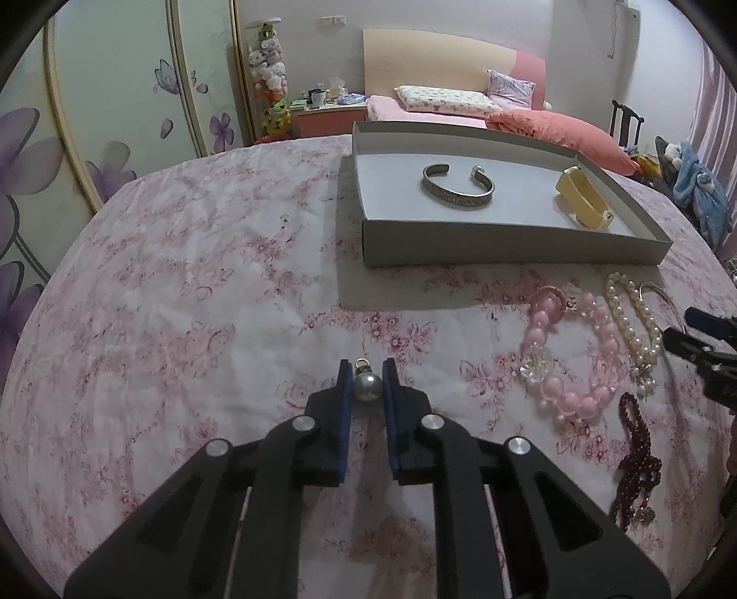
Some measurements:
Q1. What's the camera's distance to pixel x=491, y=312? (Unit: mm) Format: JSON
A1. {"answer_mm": 152}

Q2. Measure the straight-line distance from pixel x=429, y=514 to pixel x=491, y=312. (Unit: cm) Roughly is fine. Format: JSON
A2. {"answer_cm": 11}

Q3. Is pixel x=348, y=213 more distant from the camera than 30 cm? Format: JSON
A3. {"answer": false}

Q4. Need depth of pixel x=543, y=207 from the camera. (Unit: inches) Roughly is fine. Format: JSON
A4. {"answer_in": 9}

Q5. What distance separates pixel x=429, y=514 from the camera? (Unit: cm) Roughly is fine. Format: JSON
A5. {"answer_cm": 9}

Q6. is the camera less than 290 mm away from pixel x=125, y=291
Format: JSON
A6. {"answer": true}

